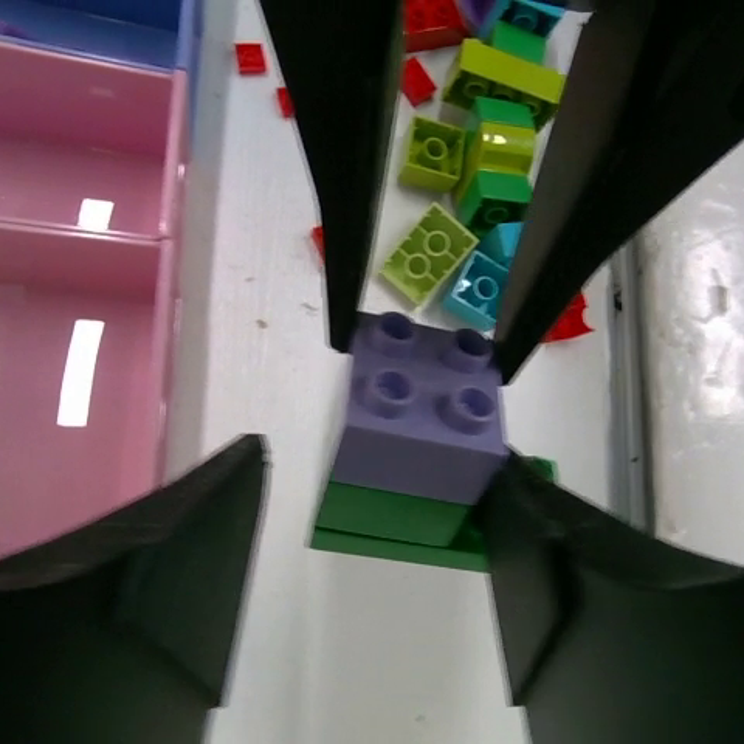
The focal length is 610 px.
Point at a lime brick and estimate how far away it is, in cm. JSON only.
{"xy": [437, 244], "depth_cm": 33.0}
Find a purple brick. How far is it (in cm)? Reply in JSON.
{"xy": [423, 434], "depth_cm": 11.2}
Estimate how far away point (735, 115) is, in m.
0.076
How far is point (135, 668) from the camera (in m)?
0.076
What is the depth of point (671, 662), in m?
0.052
